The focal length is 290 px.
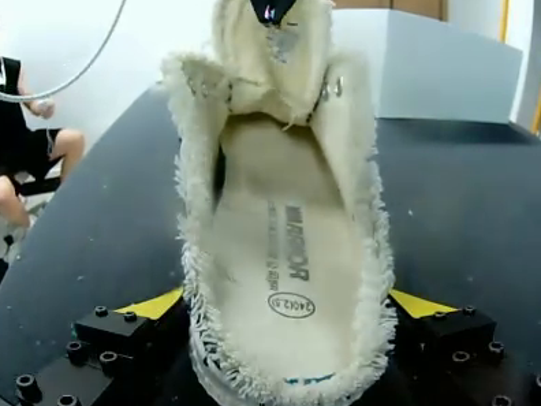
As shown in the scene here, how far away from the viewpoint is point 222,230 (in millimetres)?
124

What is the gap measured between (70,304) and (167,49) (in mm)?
1509

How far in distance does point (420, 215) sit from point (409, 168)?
0.069m

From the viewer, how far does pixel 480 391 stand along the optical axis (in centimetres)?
4.2

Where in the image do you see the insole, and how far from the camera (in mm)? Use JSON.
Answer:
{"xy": [280, 265], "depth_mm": 113}

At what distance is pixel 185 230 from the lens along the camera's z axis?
9.5 cm

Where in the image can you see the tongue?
(267, 53)

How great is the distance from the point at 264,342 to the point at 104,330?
0.160ft

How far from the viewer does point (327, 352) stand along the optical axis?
0.272 ft

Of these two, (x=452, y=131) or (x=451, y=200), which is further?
(x=452, y=131)

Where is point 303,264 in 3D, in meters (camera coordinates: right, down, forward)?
(0.013, 0.025, 0.115)

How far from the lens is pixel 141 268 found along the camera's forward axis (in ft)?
0.485

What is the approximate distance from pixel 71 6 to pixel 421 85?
68.55 inches

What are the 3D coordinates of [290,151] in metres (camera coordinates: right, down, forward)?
(0.011, -0.030, 0.165)

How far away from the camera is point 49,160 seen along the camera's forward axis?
108.3 cm

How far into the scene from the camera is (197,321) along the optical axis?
7.8 centimetres

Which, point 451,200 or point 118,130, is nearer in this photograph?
point 451,200

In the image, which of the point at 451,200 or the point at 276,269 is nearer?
the point at 276,269

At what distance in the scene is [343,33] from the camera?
0.394m
